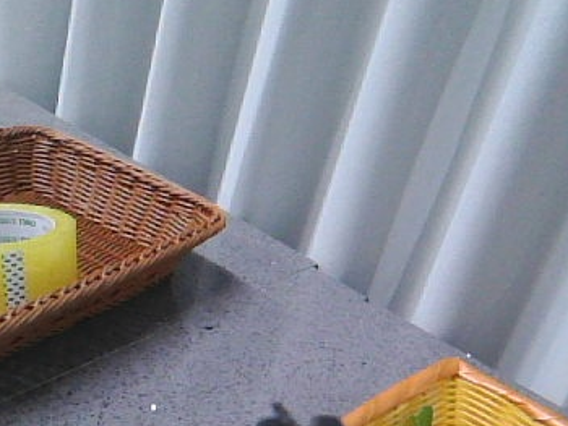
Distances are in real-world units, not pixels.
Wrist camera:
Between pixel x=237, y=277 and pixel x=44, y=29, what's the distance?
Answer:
49.0 cm
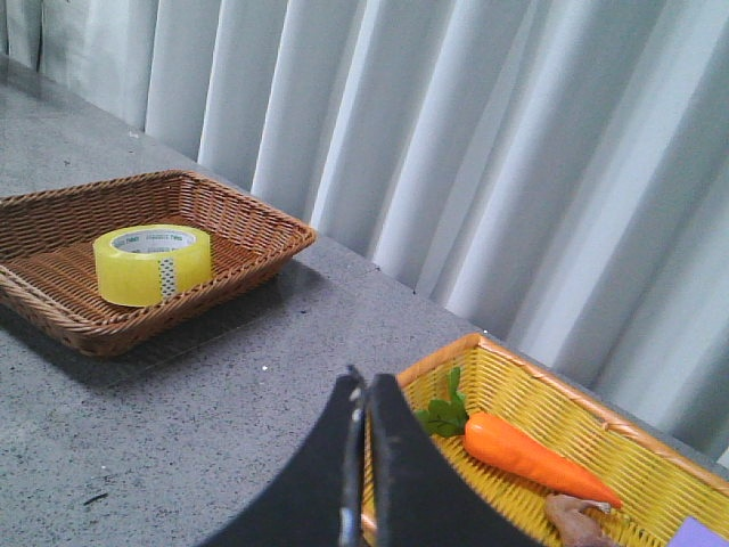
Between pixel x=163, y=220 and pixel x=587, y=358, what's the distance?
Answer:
58.4 cm
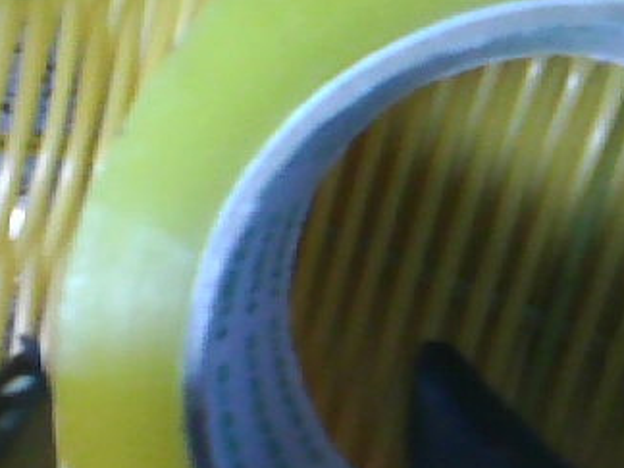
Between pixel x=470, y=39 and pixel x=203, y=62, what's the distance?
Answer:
2.8 cm
